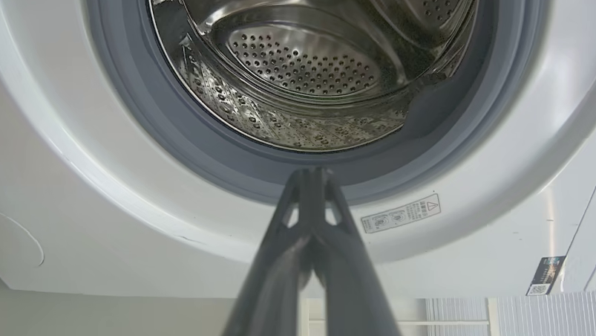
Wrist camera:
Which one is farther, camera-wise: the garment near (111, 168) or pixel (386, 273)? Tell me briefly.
I can't find the garment in this picture.
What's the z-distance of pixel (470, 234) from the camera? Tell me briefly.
Maybe 35 centimetres.
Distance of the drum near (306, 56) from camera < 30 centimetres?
No.
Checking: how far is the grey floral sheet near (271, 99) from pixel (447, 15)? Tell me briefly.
There isn't a grey floral sheet in this view.
